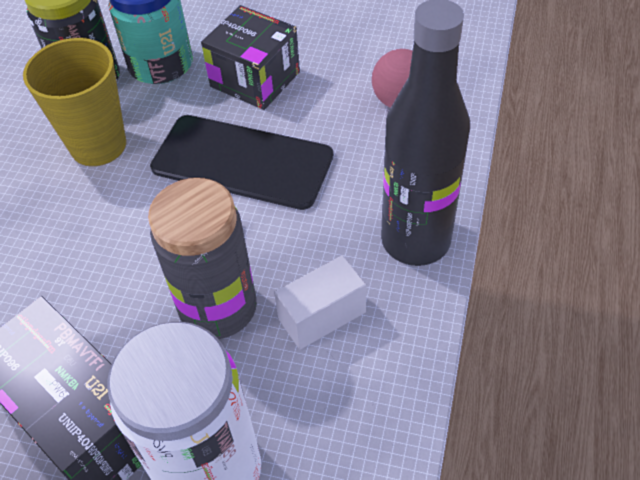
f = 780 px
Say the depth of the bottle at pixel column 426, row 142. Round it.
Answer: About 0.53 meters.
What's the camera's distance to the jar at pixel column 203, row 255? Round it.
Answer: Depth: 0.52 meters.
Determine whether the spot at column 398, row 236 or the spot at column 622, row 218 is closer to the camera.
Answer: Going with the spot at column 398, row 236.
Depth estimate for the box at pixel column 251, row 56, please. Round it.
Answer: The camera is 0.72 meters from the box at pixel column 251, row 56.
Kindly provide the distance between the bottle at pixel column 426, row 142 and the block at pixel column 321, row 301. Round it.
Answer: About 0.14 meters, straight-line.
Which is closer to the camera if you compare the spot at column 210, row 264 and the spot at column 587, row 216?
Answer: The closer one is the spot at column 210, row 264.
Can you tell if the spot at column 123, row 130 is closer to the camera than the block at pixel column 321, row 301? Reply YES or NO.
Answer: NO
